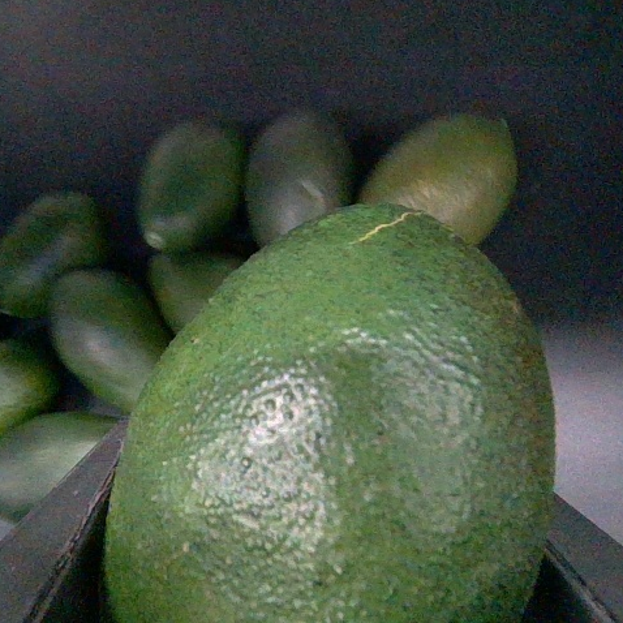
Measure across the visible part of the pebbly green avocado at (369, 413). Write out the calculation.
Physical size ≈ 5.5 cm
Edges: (133, 413), (553, 413)
Size in the image = 553 - 133 = 420 px
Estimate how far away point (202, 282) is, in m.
0.275
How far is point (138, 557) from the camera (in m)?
0.063
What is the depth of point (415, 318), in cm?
6.1
